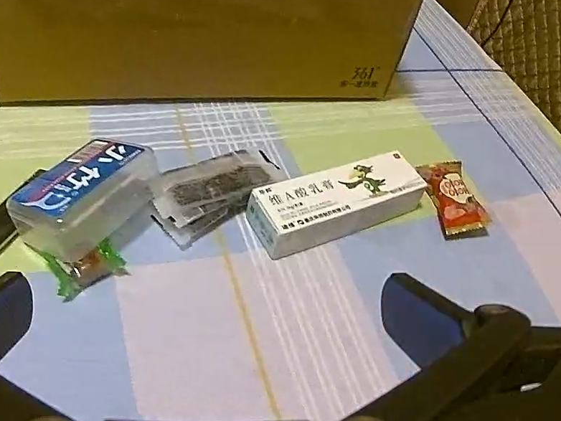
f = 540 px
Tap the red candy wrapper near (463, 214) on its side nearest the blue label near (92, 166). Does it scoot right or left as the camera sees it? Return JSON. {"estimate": "right"}
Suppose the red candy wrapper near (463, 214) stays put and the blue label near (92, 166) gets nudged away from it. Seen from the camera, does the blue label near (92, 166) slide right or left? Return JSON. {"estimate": "left"}
